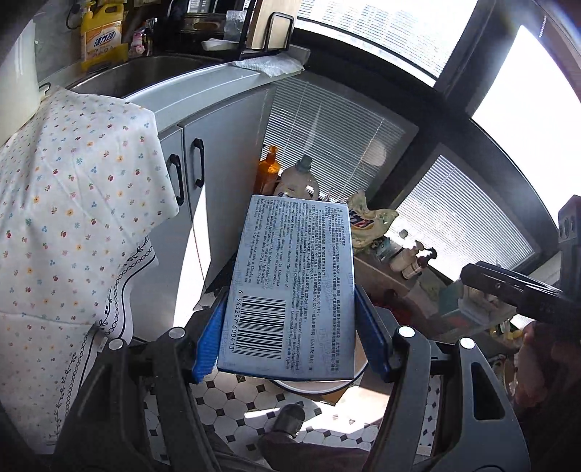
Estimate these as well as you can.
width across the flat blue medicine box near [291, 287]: 6.3 centimetres.
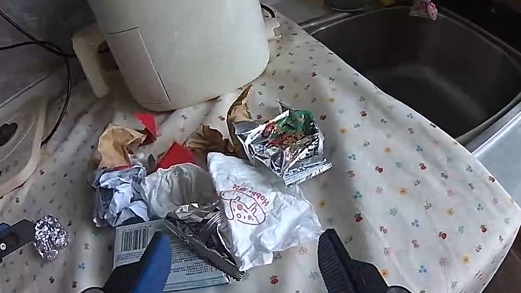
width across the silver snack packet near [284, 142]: 7.3 centimetres.
